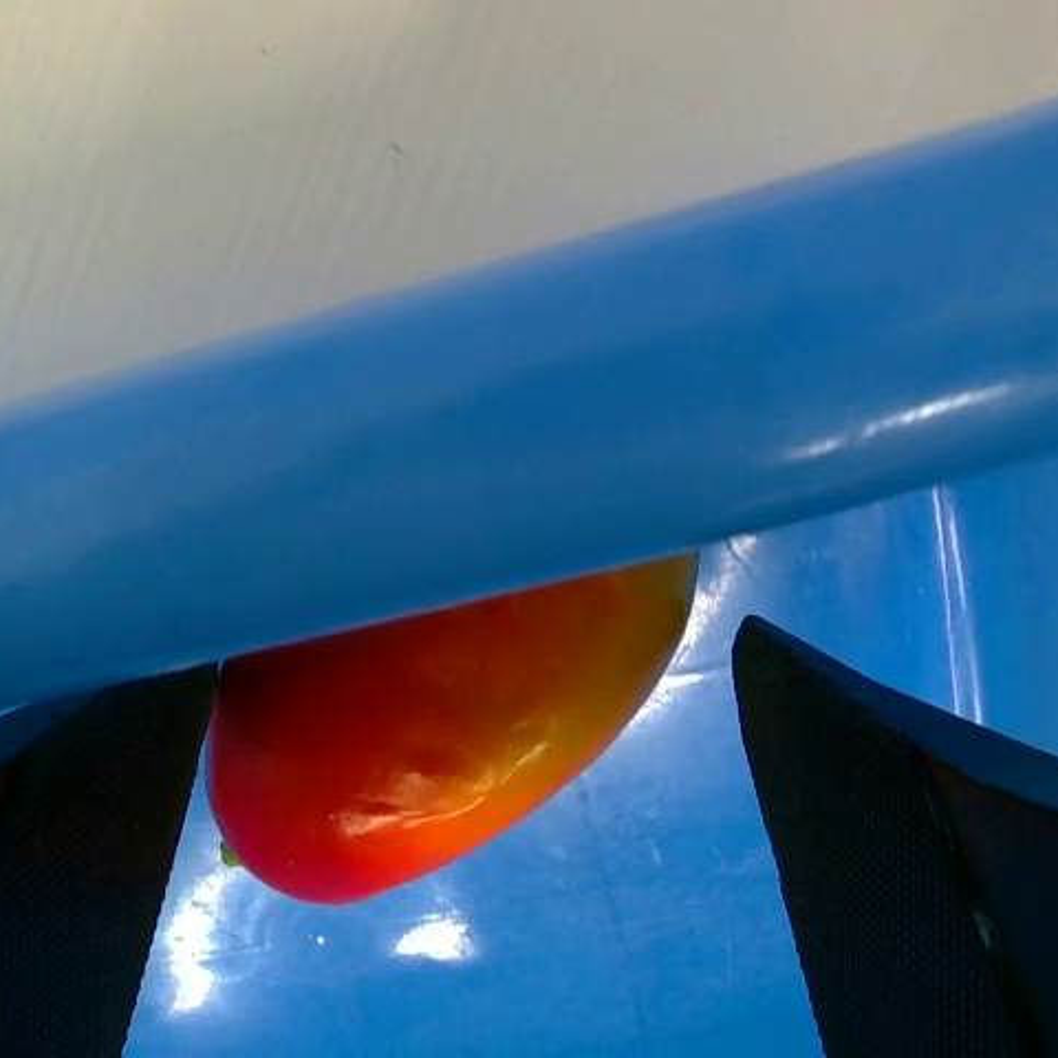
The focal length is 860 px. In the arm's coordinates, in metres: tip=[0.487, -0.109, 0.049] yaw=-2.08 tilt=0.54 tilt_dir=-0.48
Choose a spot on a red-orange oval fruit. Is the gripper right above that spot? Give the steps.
Red-orange oval fruit: pixel (428, 739)
Spot straight below the gripper: (463, 627)
Offset right in the picture ~ -0.004 m
Offset up in the picture ~ -0.007 m
Picture right, in the arm's axes = (cos(yaw), sin(yaw)) = (cos(-2.08), sin(-2.08)) = (-0.487, -0.873)
Picture up, in the arm's axes = (-sin(yaw), cos(yaw)) = (0.873, -0.487)
Move = offset right * picture right + offset up * picture up = -0.004 * (-0.487, -0.873) + (-0.007) * (0.873, -0.487) = (-0.004, 0.007) m
New position = tip + move = (0.487, -0.109) + (-0.004, 0.007) = (0.483, -0.102) m
Length of the move = sqrt((-0.004)**2 + 0.007**2) = 0.008 m
Lined up (within 0.02 m)? 0.008 < 0.02, so yes
